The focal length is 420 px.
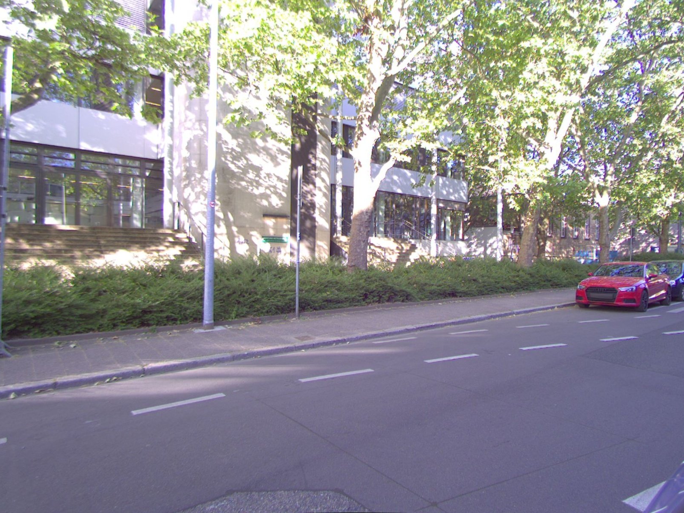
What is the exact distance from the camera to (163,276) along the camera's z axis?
8938 mm

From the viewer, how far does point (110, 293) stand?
7978 millimetres

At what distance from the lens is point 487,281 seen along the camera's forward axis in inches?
559

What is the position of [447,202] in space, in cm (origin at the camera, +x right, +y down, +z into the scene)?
(828, -404, 3296)

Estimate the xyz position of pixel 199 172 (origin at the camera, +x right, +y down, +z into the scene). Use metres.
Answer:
(-5.53, -3.16, 16.69)

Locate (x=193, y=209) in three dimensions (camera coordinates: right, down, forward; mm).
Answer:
(-5790, -1781, 16745)

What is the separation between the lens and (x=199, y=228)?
1666 cm

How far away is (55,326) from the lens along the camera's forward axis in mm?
6886

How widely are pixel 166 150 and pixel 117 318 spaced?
417 inches

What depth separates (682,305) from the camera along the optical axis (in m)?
12.9

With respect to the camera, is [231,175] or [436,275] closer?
[436,275]

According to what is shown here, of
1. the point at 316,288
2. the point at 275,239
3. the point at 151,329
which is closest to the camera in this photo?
the point at 151,329

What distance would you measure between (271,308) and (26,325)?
13.6ft

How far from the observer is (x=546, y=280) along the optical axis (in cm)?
1656

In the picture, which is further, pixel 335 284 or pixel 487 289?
pixel 487 289

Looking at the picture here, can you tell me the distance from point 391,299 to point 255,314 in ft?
13.6

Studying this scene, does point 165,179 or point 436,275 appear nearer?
point 436,275

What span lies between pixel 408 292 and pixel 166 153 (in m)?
10.8

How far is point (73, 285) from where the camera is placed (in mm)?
7809

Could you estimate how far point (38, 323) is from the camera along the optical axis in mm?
6843

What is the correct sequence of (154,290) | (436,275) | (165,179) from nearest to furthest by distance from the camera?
(154,290) < (436,275) < (165,179)

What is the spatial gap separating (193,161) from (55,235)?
5.30 metres

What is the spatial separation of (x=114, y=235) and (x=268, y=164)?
644cm
